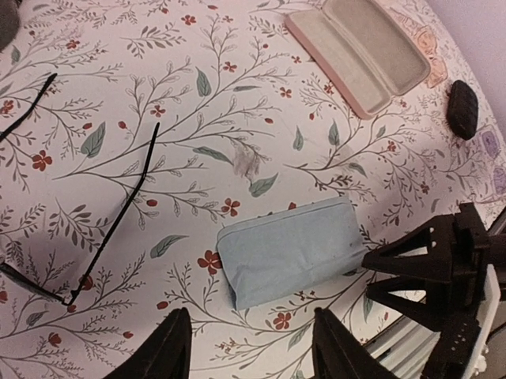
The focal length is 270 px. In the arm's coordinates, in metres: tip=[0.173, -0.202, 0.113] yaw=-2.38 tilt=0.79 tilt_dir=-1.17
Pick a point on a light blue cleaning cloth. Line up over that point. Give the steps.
Light blue cleaning cloth: pixel (277, 256)
Going straight down, the gripper lands at: (205, 291)
Offset right in the image ≈ 0.057 m
Offset up in the image ≈ 0.028 m
Image right, in the arm's axes = (cos(yaw), sin(yaw)) = (cos(-2.38), sin(-2.38)) = (-0.724, -0.690)
Image up, in the arm's axes = (-sin(yaw), cos(yaw)) = (0.690, -0.724)
Move = offset right * image right + offset up * image up = 0.057 * (-0.724, -0.690) + 0.028 * (0.690, -0.724) = (-0.022, -0.060) m
Goal = tip + move = (0.173, -0.202) + (-0.022, -0.060) = (0.151, -0.262) m
Distance to move = sqrt((-0.022)^2 + (-0.060)^2) = 0.064 m
Lined up before moving (within 0.02 m)? 0.064 >= 0.02, so no
